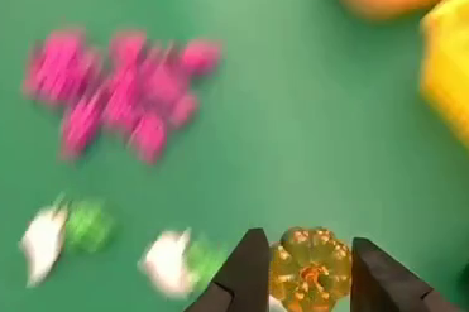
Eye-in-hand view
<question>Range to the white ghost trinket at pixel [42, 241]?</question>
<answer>Depth: 22 cm.</answer>
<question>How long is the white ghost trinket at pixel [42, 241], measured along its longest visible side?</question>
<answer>I'd put the white ghost trinket at pixel [42, 241] at 4 cm.</answer>
